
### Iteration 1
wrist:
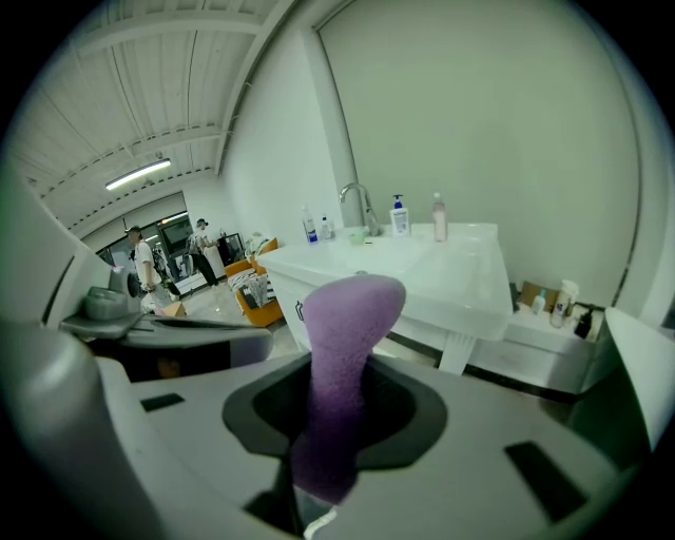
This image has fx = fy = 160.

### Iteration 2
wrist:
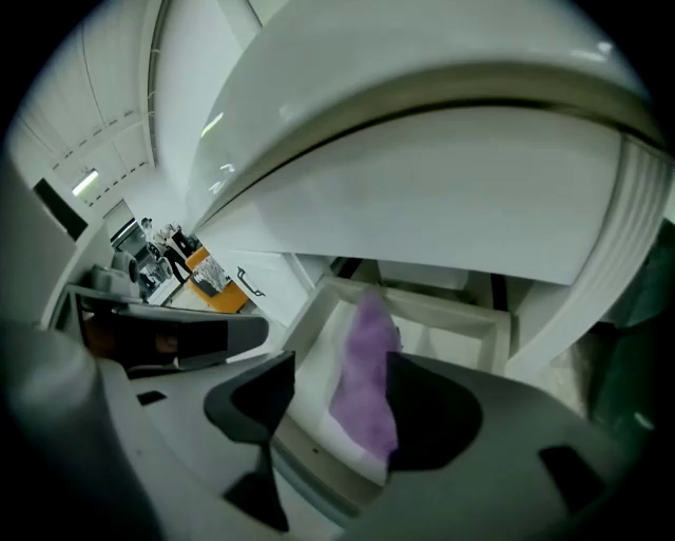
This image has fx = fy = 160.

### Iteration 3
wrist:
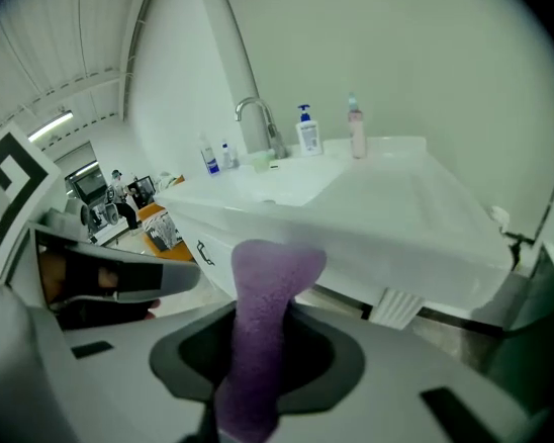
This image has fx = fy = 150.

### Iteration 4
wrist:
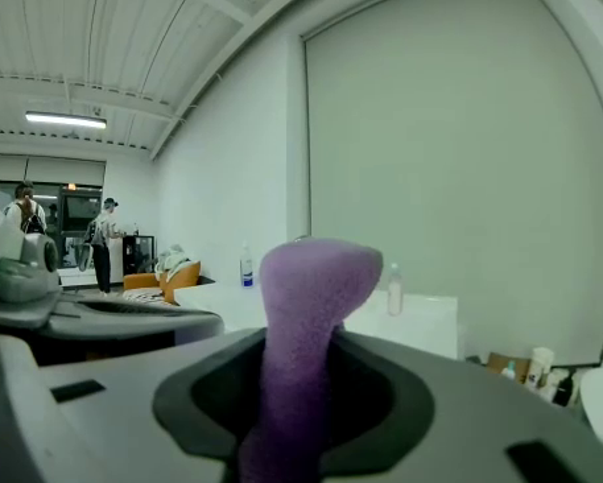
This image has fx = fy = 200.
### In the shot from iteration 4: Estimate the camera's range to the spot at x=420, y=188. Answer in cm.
The camera is 76.5cm from the spot at x=420, y=188.

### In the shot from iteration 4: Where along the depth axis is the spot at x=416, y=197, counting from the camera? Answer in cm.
Depth: 78.0cm.

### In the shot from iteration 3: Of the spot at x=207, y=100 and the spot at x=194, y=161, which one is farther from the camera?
Probably the spot at x=194, y=161.

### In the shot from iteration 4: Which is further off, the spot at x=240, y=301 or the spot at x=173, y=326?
The spot at x=240, y=301 is further away.

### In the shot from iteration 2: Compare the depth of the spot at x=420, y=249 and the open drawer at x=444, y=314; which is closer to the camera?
Closer: the spot at x=420, y=249

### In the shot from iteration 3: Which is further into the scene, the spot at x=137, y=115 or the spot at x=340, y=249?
My answer is the spot at x=137, y=115.

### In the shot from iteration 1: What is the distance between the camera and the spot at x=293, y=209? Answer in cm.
About 127.8cm.

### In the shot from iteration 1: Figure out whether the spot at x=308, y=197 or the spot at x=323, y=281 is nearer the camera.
Looks like the spot at x=323, y=281.

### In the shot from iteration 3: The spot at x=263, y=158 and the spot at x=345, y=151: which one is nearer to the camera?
That's the spot at x=345, y=151.

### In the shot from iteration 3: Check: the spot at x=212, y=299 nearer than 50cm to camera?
No.

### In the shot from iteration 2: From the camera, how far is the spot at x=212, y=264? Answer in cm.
Maybe 84.0cm.

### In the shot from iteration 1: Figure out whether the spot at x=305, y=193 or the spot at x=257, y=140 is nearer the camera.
Looks like the spot at x=305, y=193.

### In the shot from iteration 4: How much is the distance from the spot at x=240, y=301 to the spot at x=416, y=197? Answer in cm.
My estimate is 85.6cm.

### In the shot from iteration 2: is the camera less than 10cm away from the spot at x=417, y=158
Yes.

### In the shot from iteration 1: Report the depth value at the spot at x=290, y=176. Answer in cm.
Estimated at 113.1cm.

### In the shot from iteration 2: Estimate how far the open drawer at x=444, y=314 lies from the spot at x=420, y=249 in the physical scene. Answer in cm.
Around 10.4cm, point to point.

